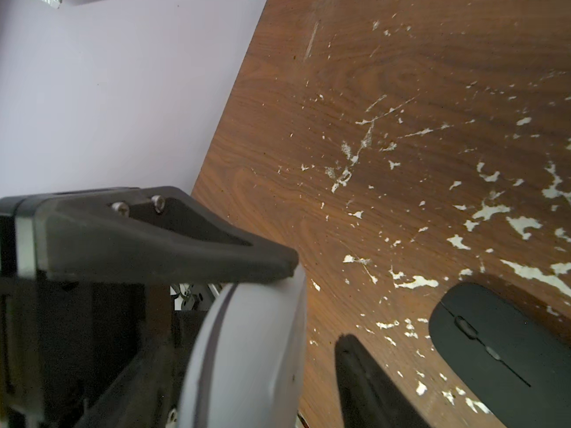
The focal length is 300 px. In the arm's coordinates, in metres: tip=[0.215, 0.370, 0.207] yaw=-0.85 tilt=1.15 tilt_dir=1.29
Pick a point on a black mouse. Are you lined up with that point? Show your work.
Black mouse: at (555, 401)
Where the gripper would land if it went straight down: (452, 343)
Error right in the picture ~ 0.043 m
Error up in the picture ~ -0.025 m
Picture right, in the arm's axes = (cos(yaw), sin(yaw)) = (cos(-0.85), sin(-0.85)) = (0.660, -0.751)
Picture up, in the arm's axes = (-sin(yaw), cos(yaw)) = (0.751, 0.660)
Move = error right * picture right + error up * picture up = 0.043 * (0.660, -0.751) + (-0.025) * (0.751, 0.660) = (0.010, -0.049) m
New position = tip + move = (0.215, 0.370) + (0.010, -0.049) = (0.225, 0.321) m
Length of the move = sqrt(0.010**2 + (-0.049)**2) = 0.050 m
Lined up (within 0.02 m)? 0.050 >= 0.02, so no
